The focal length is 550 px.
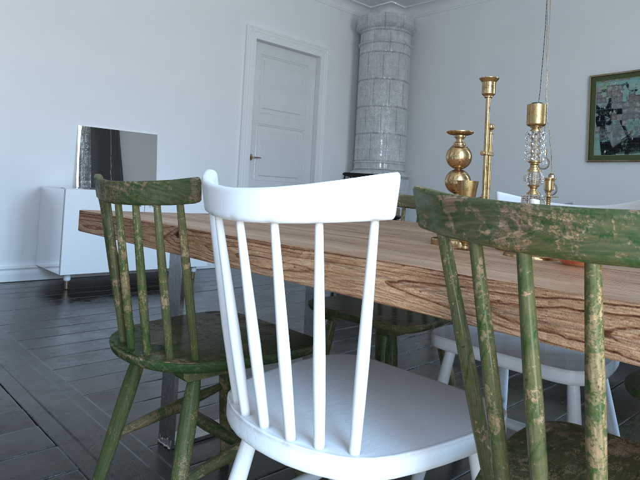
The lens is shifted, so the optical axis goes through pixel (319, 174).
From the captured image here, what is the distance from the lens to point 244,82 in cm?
560

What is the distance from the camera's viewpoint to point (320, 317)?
2.50 ft

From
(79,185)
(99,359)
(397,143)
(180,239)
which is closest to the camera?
(180,239)

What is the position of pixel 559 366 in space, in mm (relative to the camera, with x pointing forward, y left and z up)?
(1259, -548, -440)

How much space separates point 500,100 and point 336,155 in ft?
6.40

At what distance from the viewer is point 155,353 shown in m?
1.19

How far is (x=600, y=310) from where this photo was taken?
0.50 meters

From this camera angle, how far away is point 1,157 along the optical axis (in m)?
4.11

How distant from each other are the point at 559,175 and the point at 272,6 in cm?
339

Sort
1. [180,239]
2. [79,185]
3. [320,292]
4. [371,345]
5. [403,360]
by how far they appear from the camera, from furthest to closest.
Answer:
1. [79,185]
2. [371,345]
3. [403,360]
4. [180,239]
5. [320,292]

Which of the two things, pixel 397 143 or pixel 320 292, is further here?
pixel 397 143

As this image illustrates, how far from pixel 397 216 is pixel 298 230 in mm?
3330

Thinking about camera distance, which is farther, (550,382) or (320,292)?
(550,382)

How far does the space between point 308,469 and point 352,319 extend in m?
0.89

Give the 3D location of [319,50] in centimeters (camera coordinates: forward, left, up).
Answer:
(630, 1, 142)

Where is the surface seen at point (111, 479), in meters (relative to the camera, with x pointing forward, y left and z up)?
(1.49, 0.57, -0.83)

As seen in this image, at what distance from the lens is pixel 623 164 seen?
194 inches

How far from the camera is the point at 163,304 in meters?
1.14

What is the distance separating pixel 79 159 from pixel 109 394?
9.25ft

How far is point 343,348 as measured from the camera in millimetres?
2860

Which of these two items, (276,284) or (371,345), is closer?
(276,284)

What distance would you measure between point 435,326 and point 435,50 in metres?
5.30

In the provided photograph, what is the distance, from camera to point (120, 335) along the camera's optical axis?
1.25 meters
